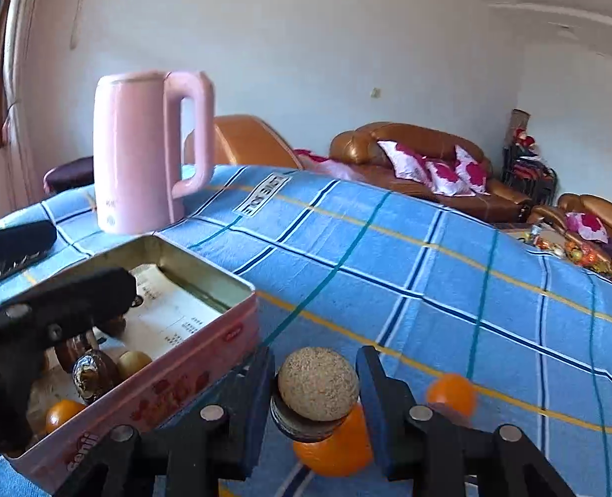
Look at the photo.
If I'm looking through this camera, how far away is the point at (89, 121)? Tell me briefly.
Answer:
That's 1.62 m.
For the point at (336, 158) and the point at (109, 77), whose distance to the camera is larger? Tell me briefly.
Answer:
The point at (336, 158) sits farther back.
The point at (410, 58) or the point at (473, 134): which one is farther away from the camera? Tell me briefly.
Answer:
Farther: the point at (473, 134)
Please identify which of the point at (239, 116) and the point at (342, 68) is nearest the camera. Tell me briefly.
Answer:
Should be the point at (239, 116).
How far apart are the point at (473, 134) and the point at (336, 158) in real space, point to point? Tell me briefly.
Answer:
About 2.00 m, straight-line.
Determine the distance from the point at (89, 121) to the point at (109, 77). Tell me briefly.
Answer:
Close to 1.98 m.
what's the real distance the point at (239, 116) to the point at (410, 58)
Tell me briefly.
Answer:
It's about 2.14 m.
